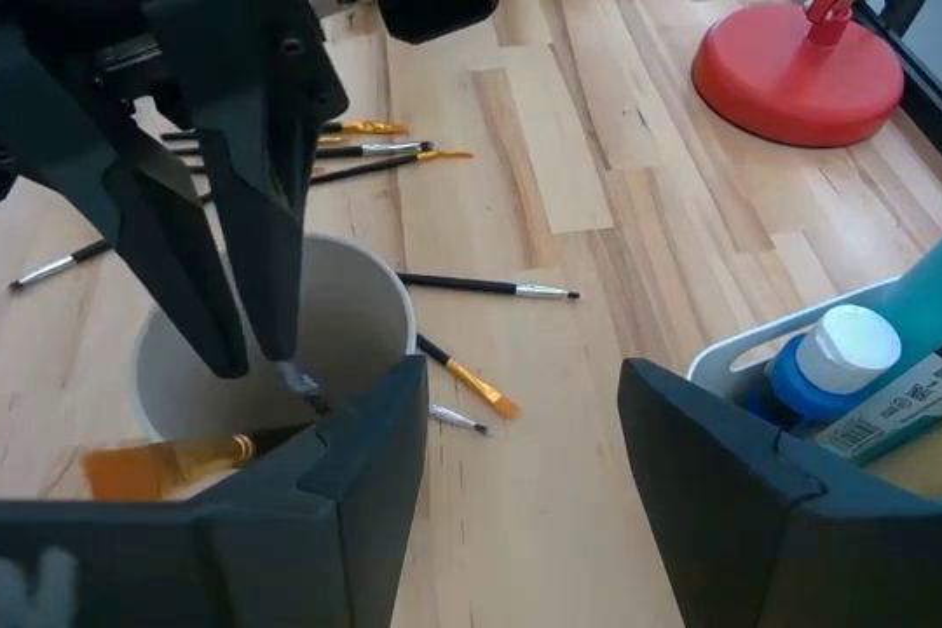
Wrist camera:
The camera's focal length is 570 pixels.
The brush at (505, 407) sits 7.2 inches from the gripper's fingertips.
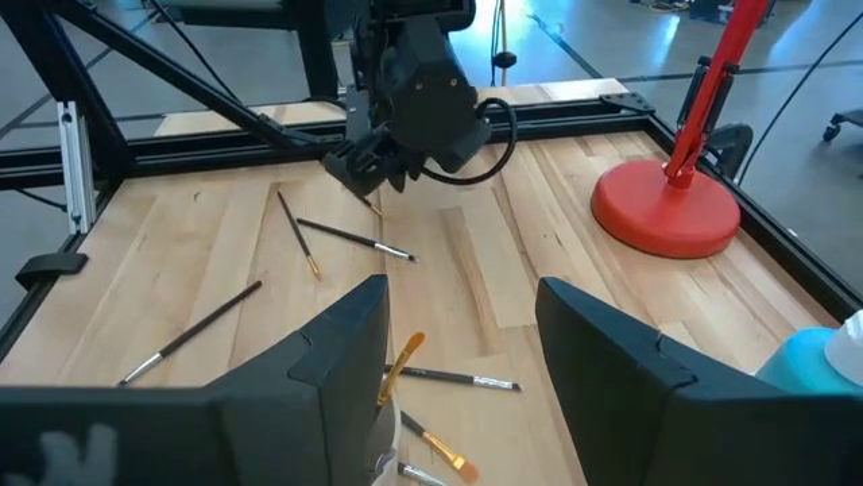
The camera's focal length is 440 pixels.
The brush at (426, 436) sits 9.2 inches from the gripper's fingertips.
